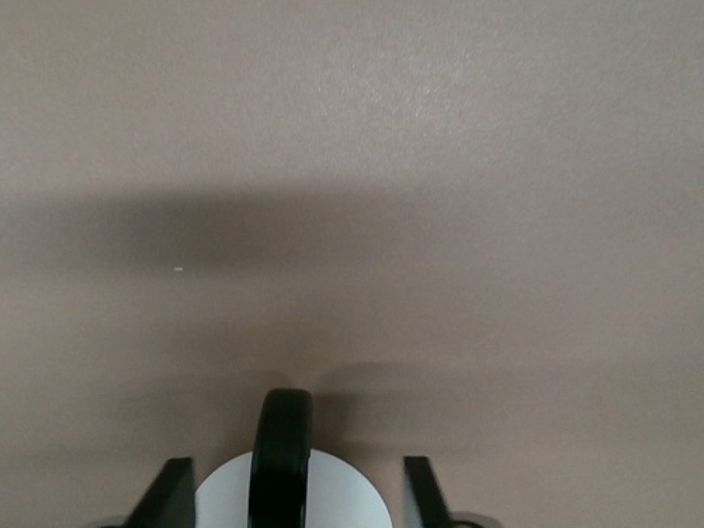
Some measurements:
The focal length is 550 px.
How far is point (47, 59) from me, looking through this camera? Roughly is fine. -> That's 188 millimeters.
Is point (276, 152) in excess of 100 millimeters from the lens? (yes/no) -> yes
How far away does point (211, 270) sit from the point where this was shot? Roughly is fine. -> Somewhere near 203 millimeters.
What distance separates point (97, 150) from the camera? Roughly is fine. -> 194 millimeters.
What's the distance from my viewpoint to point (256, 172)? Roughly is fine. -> Approximately 197 millimeters.
